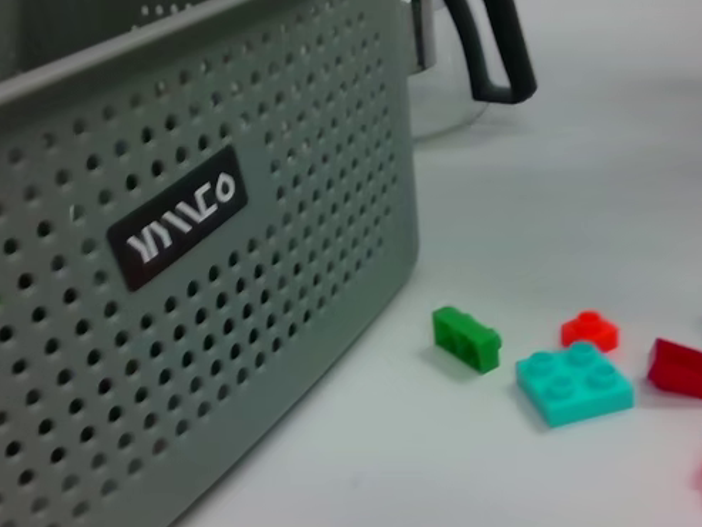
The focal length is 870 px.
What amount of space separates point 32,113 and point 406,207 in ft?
0.68

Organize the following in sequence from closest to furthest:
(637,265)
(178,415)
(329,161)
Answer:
(178,415), (329,161), (637,265)

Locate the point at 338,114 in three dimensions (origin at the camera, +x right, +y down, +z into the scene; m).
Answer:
(-0.005, -0.056, 0.329)

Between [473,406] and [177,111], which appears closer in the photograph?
[177,111]

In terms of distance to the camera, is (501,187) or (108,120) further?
(501,187)

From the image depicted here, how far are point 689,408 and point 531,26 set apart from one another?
21.48 inches

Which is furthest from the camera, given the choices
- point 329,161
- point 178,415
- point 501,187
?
point 501,187

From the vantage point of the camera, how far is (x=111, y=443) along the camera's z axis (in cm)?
25.2

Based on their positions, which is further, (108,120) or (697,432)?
(697,432)

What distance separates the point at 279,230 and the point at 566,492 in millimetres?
130

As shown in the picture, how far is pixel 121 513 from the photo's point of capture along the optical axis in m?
0.26

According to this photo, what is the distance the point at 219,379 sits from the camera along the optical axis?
0.939 ft

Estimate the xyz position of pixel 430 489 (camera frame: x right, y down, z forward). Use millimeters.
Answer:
(27, 77, 294)

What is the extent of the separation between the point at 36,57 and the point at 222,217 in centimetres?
27.1

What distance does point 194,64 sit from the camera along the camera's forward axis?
0.26 metres

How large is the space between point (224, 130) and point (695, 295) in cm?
21.8

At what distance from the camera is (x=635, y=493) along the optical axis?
0.28m

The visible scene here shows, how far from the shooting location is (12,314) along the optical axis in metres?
0.22

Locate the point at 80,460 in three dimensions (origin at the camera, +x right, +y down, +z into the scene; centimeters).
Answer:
(-7.7, 5.6, 24.4)

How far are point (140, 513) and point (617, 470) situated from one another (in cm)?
15.5

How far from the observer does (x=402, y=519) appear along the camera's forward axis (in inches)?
11.16

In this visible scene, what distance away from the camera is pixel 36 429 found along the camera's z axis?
9.08 inches

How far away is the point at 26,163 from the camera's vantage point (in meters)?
0.21
